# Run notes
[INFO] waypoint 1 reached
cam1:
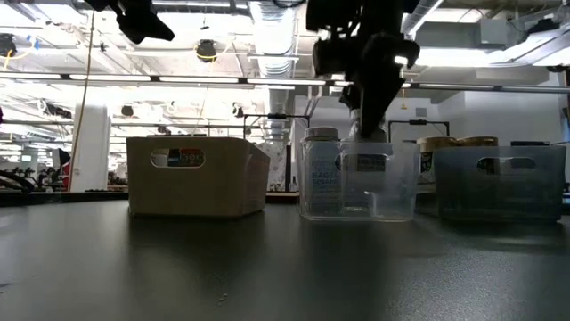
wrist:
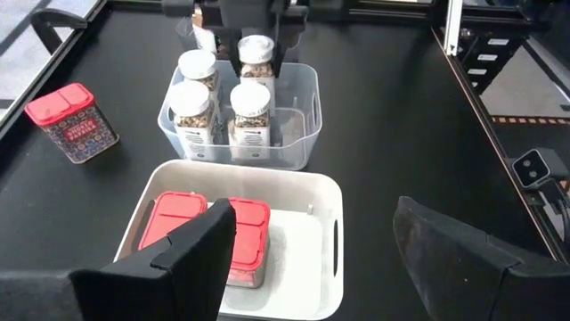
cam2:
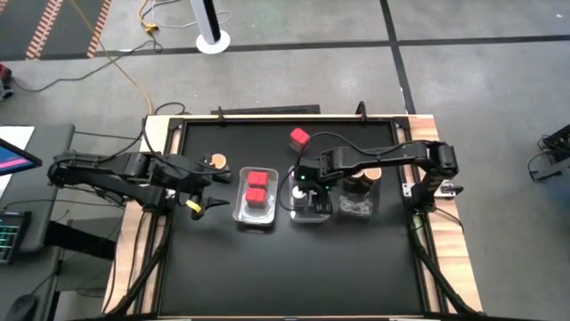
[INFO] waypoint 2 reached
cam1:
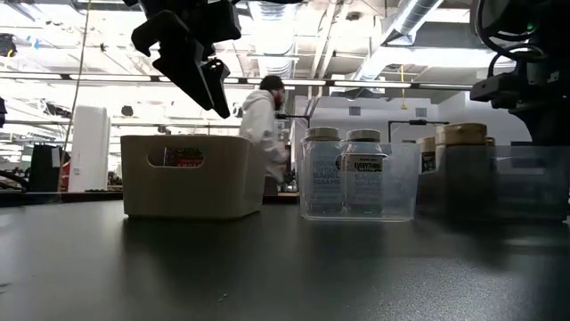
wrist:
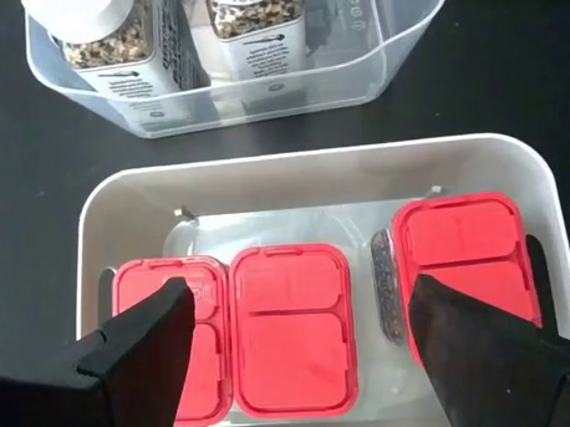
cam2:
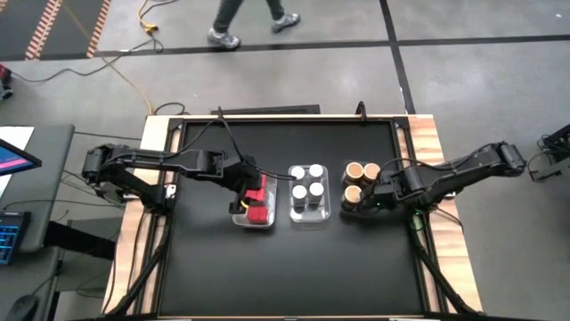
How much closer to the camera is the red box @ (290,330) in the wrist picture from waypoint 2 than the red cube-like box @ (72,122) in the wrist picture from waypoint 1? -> 19.7 cm
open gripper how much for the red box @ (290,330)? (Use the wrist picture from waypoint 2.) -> about 4.6 cm
